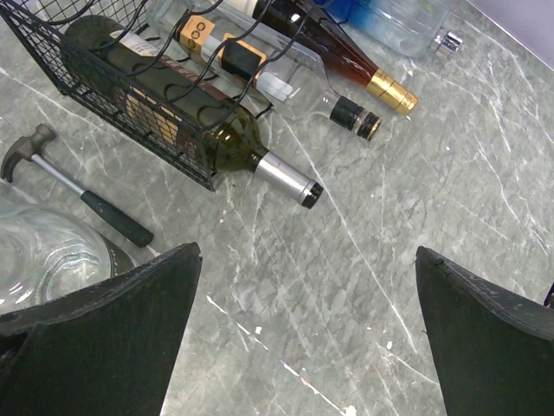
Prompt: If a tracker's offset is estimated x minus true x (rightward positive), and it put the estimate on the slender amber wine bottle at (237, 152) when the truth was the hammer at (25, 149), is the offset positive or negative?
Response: Positive

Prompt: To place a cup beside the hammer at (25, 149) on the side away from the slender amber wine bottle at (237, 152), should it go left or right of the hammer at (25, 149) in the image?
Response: Left

